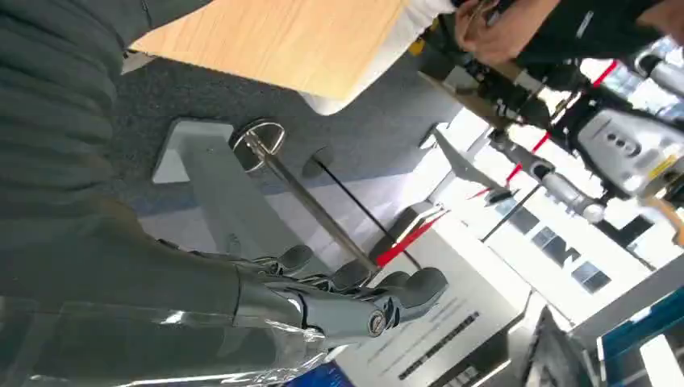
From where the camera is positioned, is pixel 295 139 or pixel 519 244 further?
pixel 519 244

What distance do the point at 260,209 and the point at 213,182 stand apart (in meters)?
0.20

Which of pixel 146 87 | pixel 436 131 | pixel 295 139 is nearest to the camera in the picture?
pixel 146 87

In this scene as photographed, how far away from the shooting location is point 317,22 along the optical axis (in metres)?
0.47

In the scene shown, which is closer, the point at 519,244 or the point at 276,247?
the point at 276,247

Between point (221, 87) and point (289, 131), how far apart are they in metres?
0.59

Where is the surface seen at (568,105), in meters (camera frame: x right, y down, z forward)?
(1.110, -0.447, 1.703)

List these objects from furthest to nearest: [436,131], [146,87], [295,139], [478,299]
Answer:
[478,299]
[436,131]
[295,139]
[146,87]

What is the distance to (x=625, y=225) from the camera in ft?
15.73

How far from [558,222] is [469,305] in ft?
6.05

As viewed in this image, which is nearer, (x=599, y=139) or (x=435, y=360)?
(x=599, y=139)

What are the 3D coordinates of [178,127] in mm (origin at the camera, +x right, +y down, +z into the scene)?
(-611, -254, 1295)

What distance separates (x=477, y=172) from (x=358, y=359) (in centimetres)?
429.0

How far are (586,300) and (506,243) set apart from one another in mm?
1325

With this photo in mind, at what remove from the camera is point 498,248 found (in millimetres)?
5694

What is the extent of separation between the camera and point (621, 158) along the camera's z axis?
56.88 inches

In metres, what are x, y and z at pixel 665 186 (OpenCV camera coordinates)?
(1.315, -0.038, 1.410)

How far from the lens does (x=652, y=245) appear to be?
4.67 metres

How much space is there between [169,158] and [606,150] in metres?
1.81

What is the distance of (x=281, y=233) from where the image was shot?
4.219ft

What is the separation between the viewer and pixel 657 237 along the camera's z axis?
463.5cm

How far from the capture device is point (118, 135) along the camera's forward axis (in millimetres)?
1186

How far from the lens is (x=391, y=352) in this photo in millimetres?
5784
